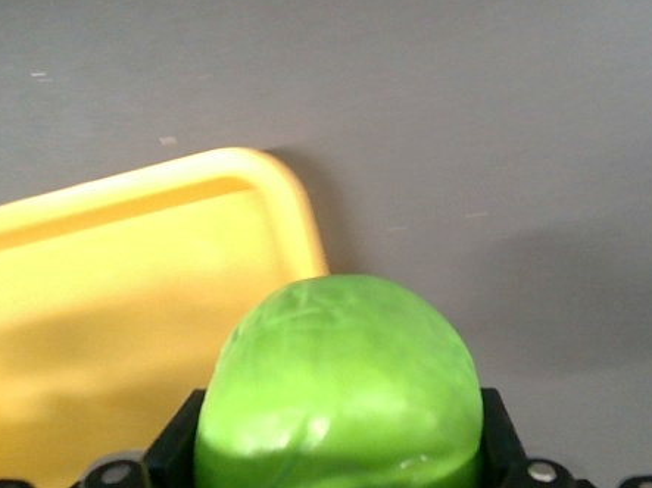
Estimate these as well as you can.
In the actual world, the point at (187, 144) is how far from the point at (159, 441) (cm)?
20.9 cm
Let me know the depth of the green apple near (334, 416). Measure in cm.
11.5 cm
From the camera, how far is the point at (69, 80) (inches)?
12.5 in
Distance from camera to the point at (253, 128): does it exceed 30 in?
nope
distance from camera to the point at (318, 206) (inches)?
12.0 in
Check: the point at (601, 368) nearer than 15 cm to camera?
nope
